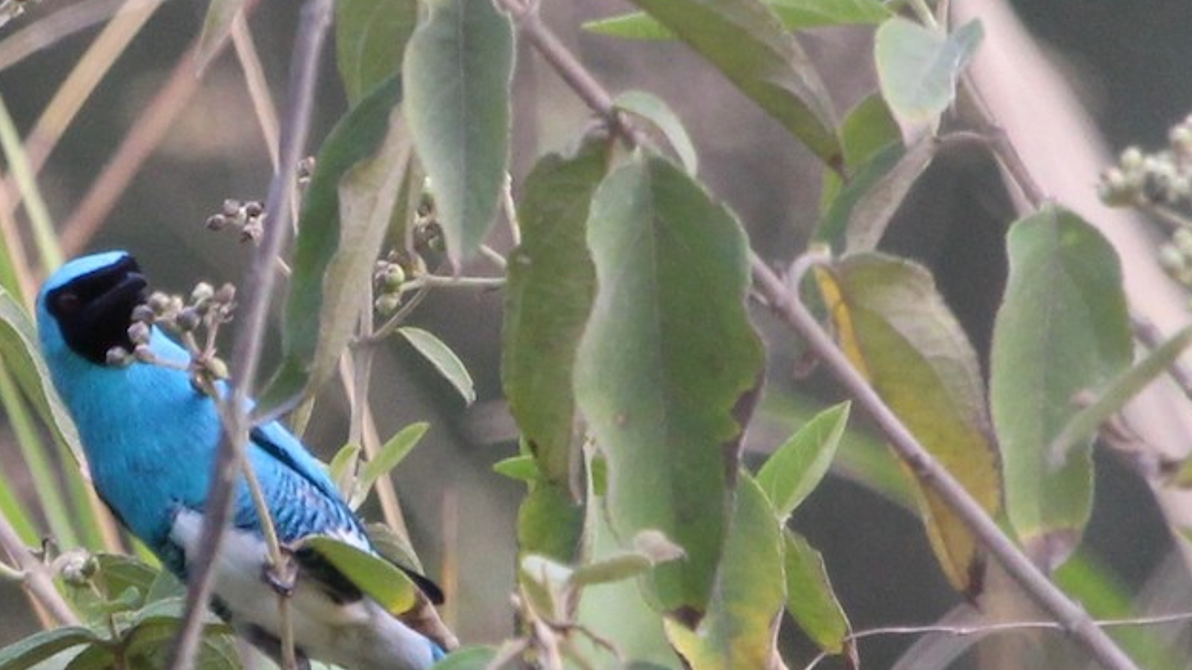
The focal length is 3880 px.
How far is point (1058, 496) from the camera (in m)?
1.009
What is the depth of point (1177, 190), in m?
0.974
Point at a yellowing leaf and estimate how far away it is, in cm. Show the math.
Position in the image: (923, 388)
Opposite edges: (868, 255), (982, 574)
Size in pixels = sqrt((982 - 868)**2 + (574 - 255)**2) = 339 px
Actual size ~ 9.2 cm
Distance = focal length * actual size / size in pixels = 3880 * 9.2 / 339 = 105.3 cm
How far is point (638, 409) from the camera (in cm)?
97.1
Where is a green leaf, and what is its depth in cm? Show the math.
Position in the image: (669, 361)
Opposite edges: (655, 156), (684, 608)
Size in pixels = sqrt((684 - 655)**2 + (608 - 156)**2) = 453 px
Actual size ~ 11.3 cm
Distance = focal length * actual size / size in pixels = 3880 * 11.3 / 453 = 96.8 cm
